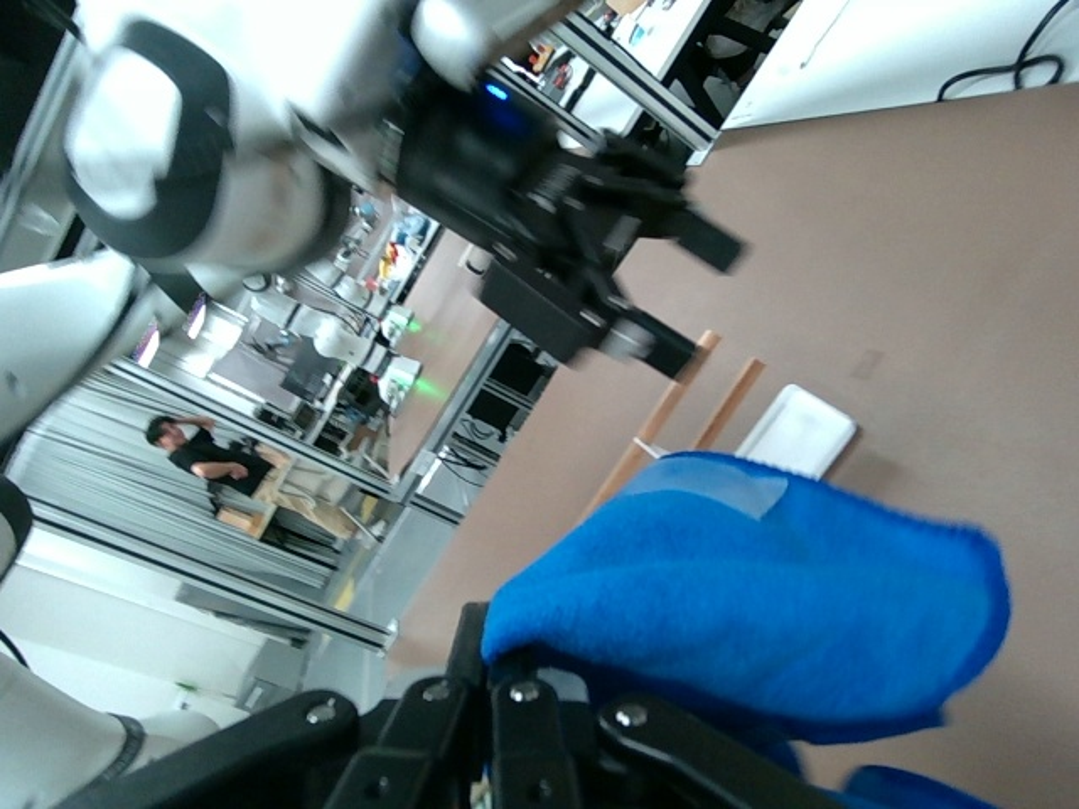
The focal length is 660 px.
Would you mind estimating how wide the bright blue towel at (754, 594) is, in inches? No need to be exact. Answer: 2 in
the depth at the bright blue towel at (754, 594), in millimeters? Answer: 132 mm
